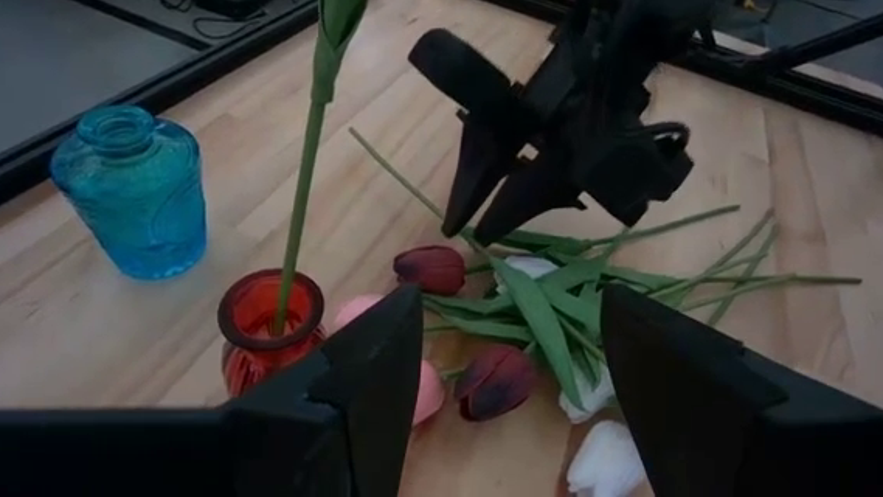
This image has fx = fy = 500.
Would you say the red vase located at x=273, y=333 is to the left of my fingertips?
yes
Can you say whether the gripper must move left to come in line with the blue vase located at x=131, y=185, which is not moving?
yes
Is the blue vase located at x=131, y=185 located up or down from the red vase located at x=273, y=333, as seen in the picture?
up
